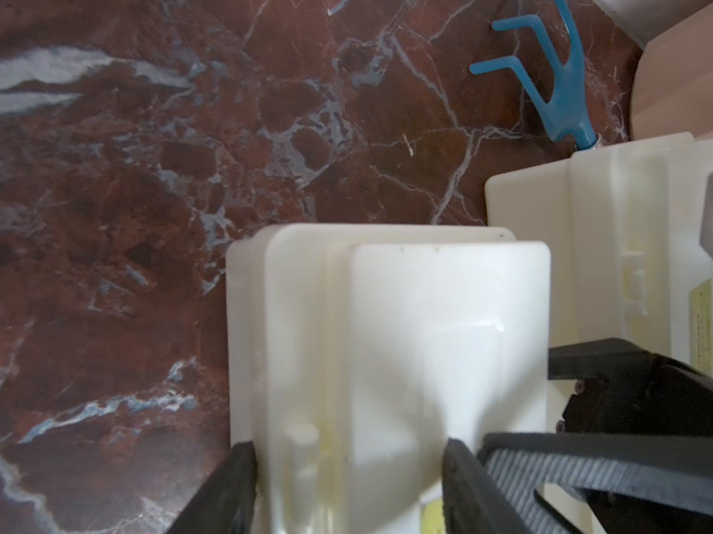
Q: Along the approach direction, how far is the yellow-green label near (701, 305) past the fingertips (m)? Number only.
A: 0.092
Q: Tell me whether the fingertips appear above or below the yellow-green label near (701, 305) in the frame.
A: below
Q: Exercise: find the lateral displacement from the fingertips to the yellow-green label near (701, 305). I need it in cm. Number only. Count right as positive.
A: +18.6
